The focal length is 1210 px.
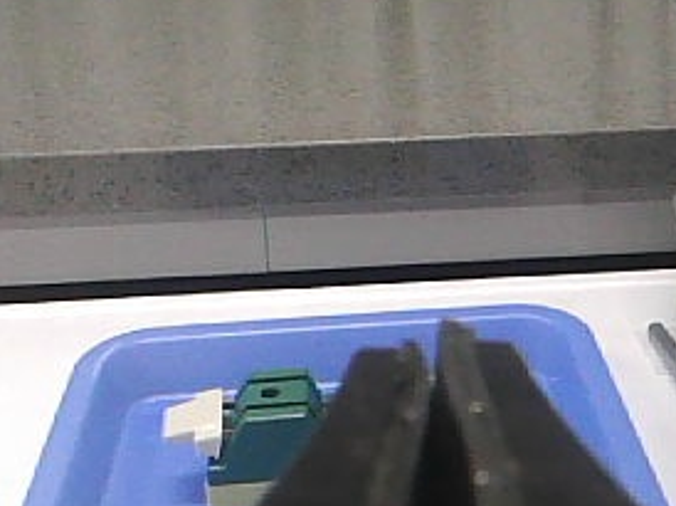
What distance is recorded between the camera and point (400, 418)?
10.0 cm

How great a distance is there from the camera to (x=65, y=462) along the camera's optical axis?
0.552 metres

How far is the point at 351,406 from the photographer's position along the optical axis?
0.102 metres

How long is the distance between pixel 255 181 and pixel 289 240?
47 mm

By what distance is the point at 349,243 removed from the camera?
0.748 m

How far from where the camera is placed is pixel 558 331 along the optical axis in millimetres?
622

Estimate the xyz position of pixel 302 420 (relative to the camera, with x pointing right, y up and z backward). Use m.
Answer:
(-0.015, -0.072, -0.536)

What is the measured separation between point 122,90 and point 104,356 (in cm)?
24.9

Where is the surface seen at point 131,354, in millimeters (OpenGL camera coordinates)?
(-104, -51, -634)

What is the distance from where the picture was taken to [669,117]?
2.354 ft

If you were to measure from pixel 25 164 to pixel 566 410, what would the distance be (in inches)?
13.44

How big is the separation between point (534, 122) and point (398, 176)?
90 mm

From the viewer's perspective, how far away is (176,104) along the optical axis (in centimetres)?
78.5

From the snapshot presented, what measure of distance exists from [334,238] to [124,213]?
126 millimetres

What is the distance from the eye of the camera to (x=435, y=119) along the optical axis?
0.738 meters

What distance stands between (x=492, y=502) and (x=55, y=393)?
0.598 metres

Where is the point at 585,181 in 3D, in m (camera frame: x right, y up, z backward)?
(0.150, 0.043, -0.721)

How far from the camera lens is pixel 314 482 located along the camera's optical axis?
89 millimetres
